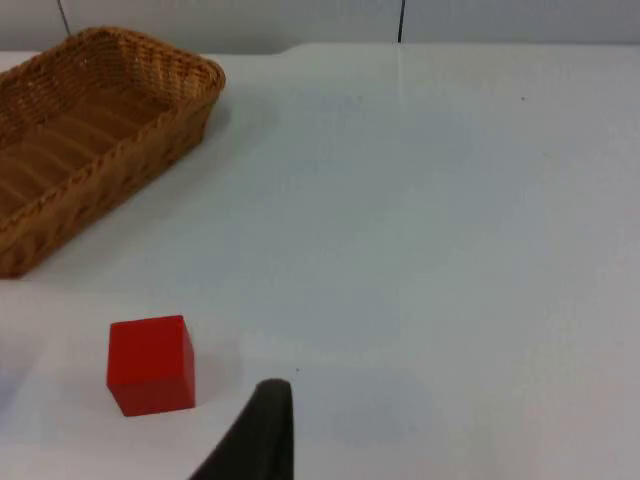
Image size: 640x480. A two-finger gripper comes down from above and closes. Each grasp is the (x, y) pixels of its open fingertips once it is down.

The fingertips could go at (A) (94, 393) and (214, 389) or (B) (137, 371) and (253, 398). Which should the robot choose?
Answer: A

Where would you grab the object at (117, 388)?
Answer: [[102, 378], [206, 364]]

